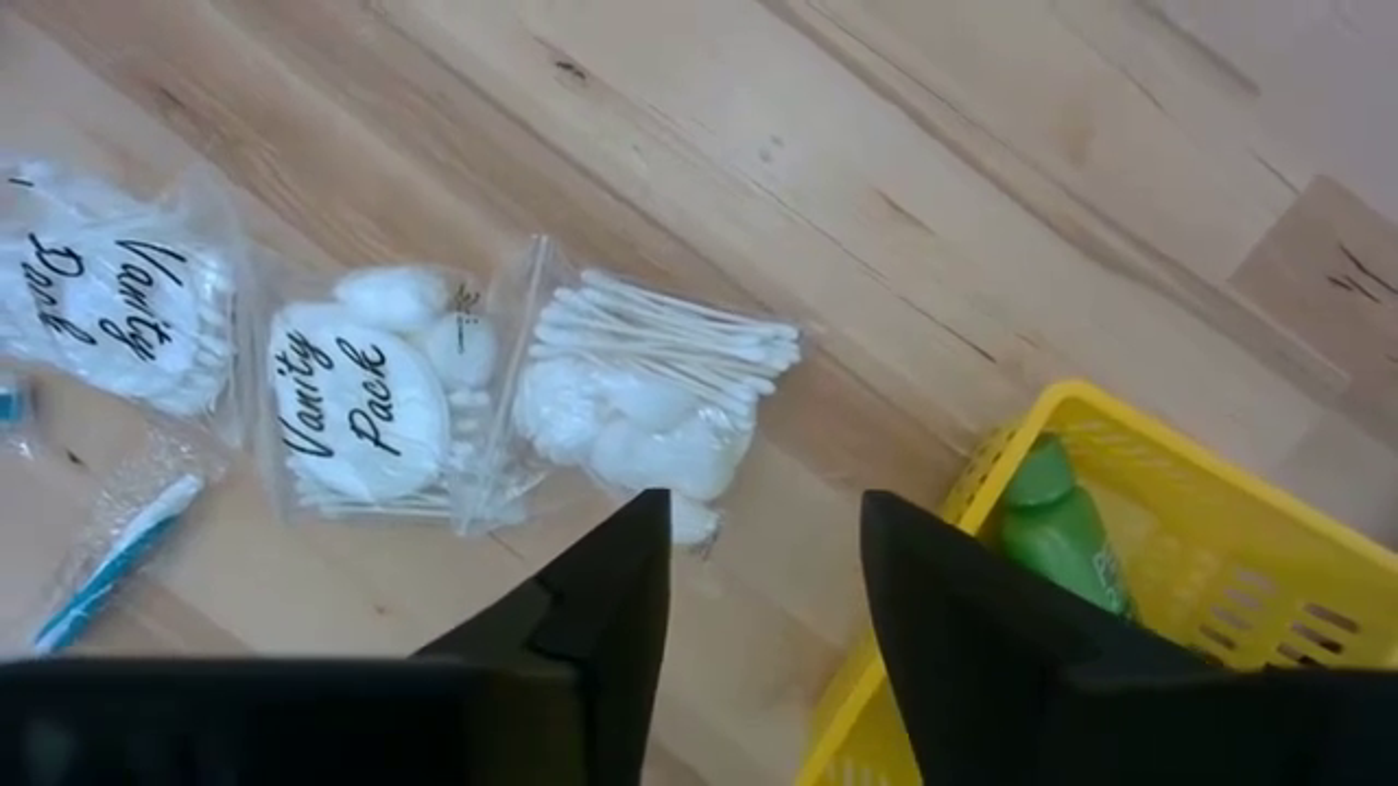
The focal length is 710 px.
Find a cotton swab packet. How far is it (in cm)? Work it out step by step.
Position in the image: (634, 394)
Opposite edges: (516, 327), (752, 442)
Size in the image = √((752 - 516)² + (442 - 327)²) = 263 px
Physical size ≈ 8.5 cm
Distance from the camera = focal length · physical size / size in the image = 710 · 8.5 / 263 = 22.9 cm
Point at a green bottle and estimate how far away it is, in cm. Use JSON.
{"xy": [1060, 536], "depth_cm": 20.5}
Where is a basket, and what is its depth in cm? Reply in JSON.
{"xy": [1224, 503], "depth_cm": 19.2}
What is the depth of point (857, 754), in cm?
24.3
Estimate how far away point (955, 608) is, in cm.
7.3
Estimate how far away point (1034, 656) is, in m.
0.060
